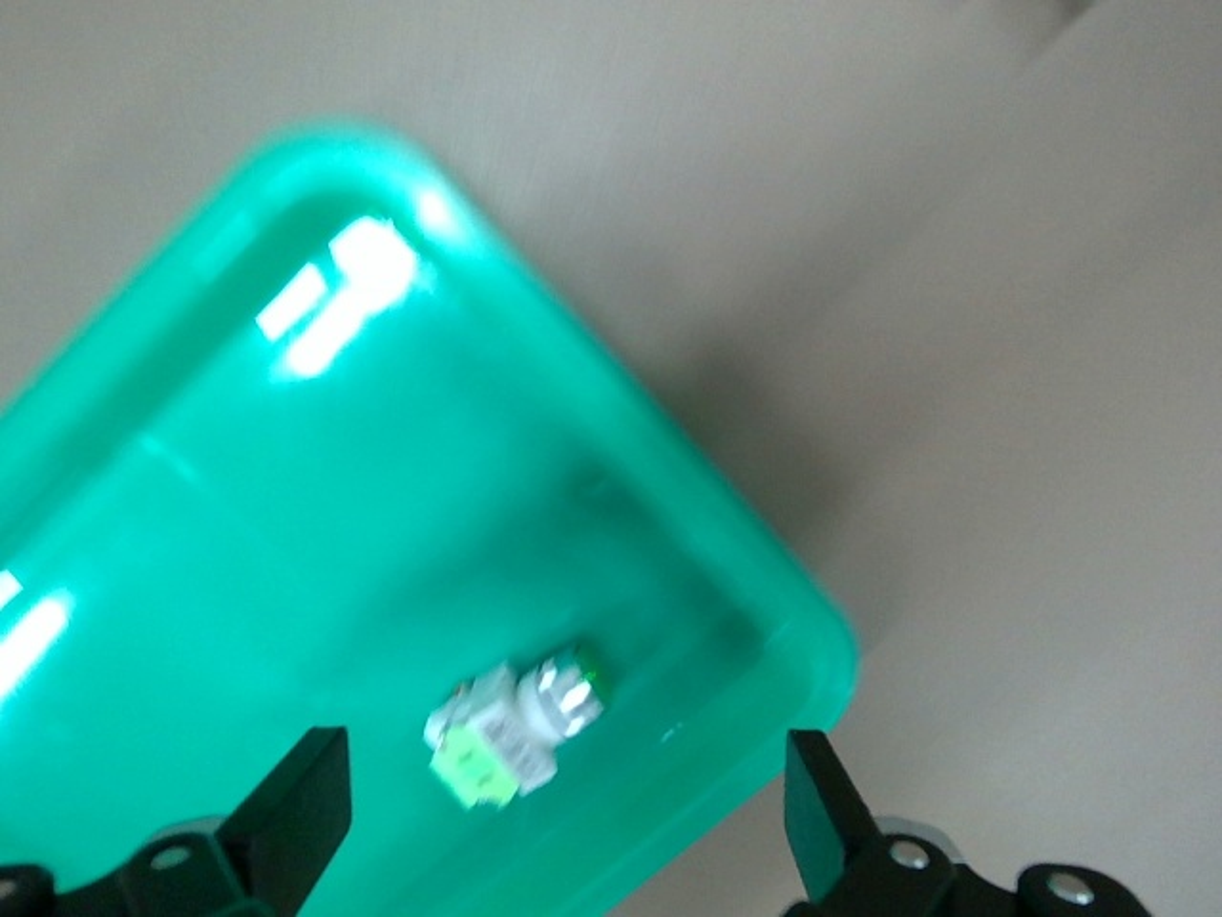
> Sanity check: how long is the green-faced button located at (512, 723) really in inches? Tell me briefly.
It measures roughly 2.6 inches.
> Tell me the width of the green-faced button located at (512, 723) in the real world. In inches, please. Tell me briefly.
It measures about 1.8 inches.
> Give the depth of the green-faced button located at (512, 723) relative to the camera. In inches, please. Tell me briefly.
Its depth is about 10.3 inches.
